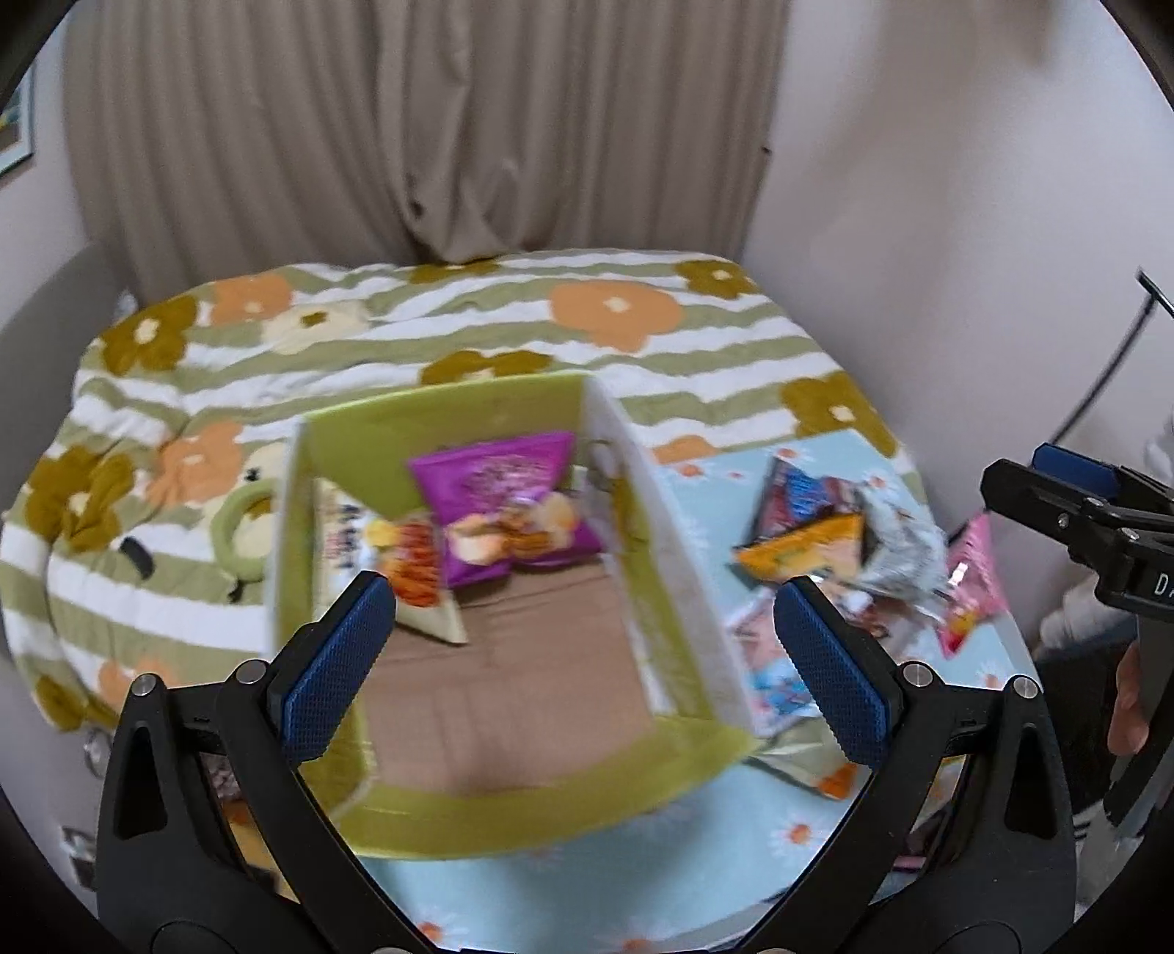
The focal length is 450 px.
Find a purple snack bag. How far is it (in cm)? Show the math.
Pixel: (499, 508)
Edges: (490, 443), (519, 563)
Apparent size = √((519 − 490)² + (563 − 443)²) = 123 px
Physical size ≈ 10.4 cm
Distance = focal length × physical size / apparent size = 450 × 10.4 / 123 = 38.0 cm
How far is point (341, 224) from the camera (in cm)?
97.2
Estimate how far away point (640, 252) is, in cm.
136.5
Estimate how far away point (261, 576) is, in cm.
54.0
